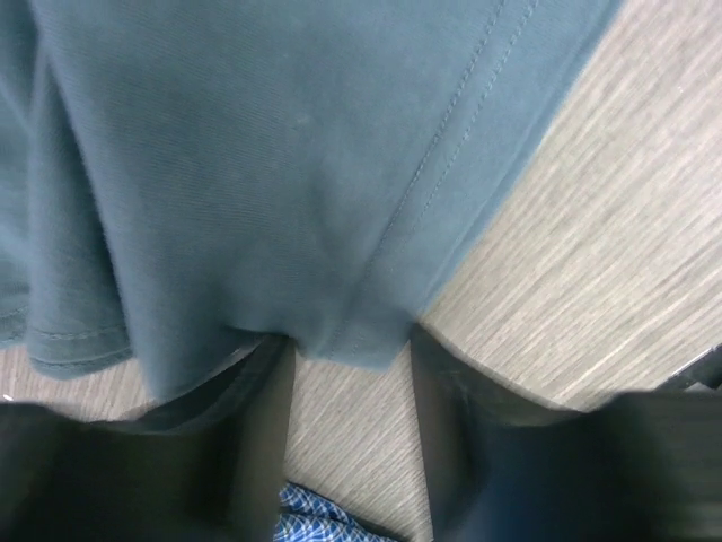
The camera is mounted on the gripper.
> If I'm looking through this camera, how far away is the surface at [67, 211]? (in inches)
4
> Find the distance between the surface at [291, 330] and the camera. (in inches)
5
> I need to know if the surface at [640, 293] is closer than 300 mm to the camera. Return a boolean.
true
